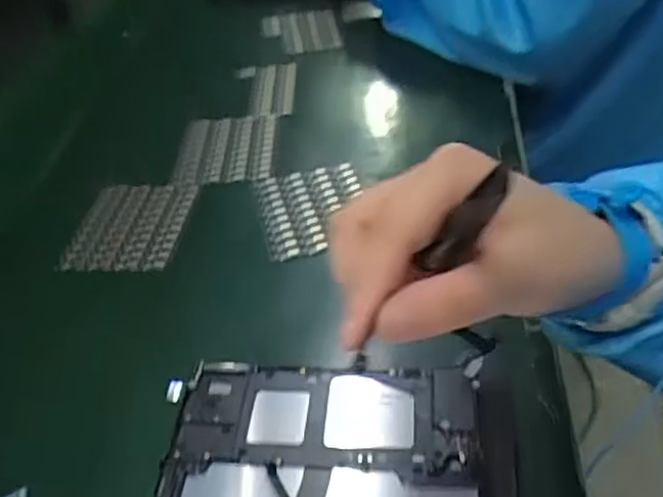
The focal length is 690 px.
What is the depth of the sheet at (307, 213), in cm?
50.7
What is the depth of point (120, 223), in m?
0.51
